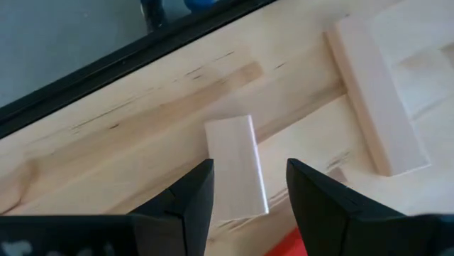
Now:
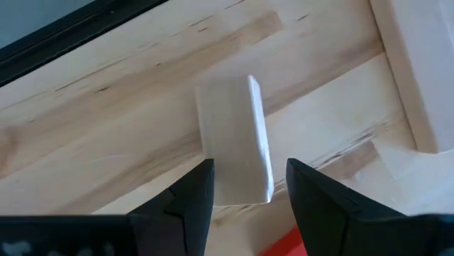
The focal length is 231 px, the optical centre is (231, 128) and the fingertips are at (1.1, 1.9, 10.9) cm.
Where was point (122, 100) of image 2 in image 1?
[131, 135]
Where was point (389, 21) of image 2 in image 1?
[347, 70]
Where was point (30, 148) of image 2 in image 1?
[50, 177]
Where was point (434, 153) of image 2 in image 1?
[390, 176]
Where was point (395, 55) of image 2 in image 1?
[354, 96]
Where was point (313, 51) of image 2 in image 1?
[288, 93]
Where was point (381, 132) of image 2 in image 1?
[347, 160]
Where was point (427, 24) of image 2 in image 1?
[376, 73]
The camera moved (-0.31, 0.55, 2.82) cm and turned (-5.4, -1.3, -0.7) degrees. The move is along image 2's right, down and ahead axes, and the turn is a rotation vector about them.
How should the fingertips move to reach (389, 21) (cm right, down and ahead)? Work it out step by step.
Match in image 1: (347, 70)
Lens distortion: small
With the camera's turn undone = (347, 70) rotated by (5.4, 1.3, 0.7) degrees = (358, 47)
Parallax in x = 358 − 389 = -31 px
Pixels from centre = 358 − 231 = 127 px
Depth = (focal length × move right − pixels from centre × move ahead) / parallax = (231 × (-0.31) − 127 × 2.82) / (-31) = (-71.61 − 358.14) / (-31) = -429.75 / (-31) = 13.9 cm
Right of the camera ≈ 9.7 cm
Down from the camera ≈ -6.5 cm
From the fingertips = (right, down, depth) − fingertips = (9.7, -6.5, 13.9) − (1.1, 1.9, 10.9) = (8.6, -8.4, 3.0) cm
Between the fingers? no
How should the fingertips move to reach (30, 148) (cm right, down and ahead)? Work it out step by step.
Match in image 1: (50, 177)
Lens distortion: small
With the camera's turn undone = (50, 177) rotated by (5.4, 1.3, 0.7) degrees = (60, 152)
Parallax in x = 60 − 30 = 30 px
Pixels from centre = 60 − 231 = -171 px
Depth = (focal length × move right − pixels from centre × move ahead) / parallax = (231 × (-0.31) − (-171) × 2.82) / 30 = (-71.61 − (-482.22)) / 30 = 410.61 / 30 = 13.7 cm
Right of the camera ≈ -12.1 cm
Down from the camera ≈ 1.2 cm
From the fingertips = (right, down, depth) − fingertips = (-12.1, 1.2, 13.7) − (1.1, 1.9, 10.9) = (-13.2, -0.7, 2.8) cm
Between the fingers? no
